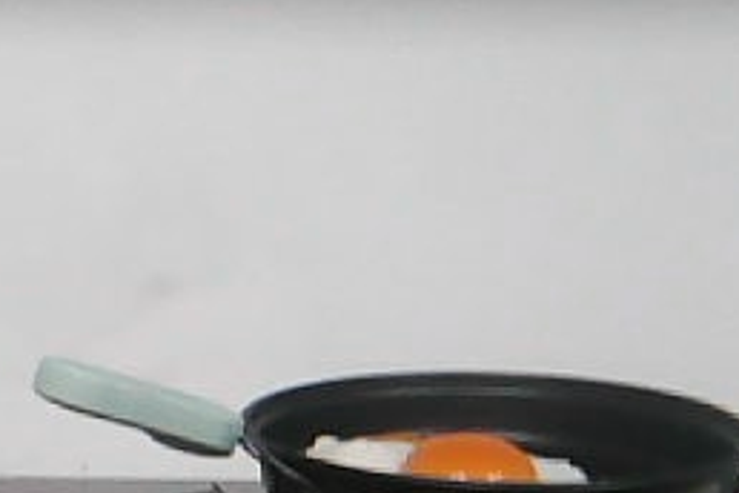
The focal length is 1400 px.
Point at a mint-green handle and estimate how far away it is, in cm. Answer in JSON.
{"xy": [187, 422], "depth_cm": 39.6}
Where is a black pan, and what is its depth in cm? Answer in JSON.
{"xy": [594, 422], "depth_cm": 51.9}
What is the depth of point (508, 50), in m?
0.708
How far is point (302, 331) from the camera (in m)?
0.738
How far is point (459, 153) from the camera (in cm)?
71.9
